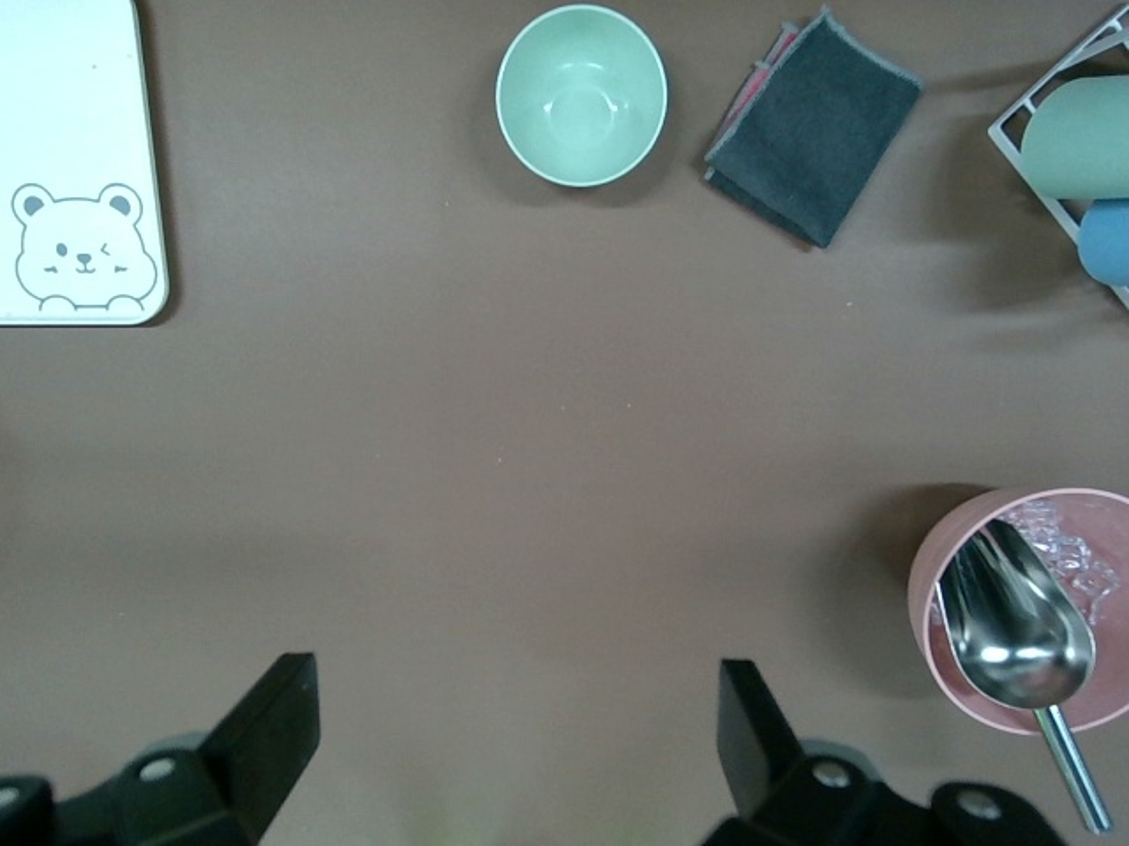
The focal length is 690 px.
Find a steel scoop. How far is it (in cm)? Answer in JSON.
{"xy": [1015, 624], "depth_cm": 52.9}
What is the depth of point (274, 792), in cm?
12.8
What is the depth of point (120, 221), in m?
0.547
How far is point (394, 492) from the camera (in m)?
0.589
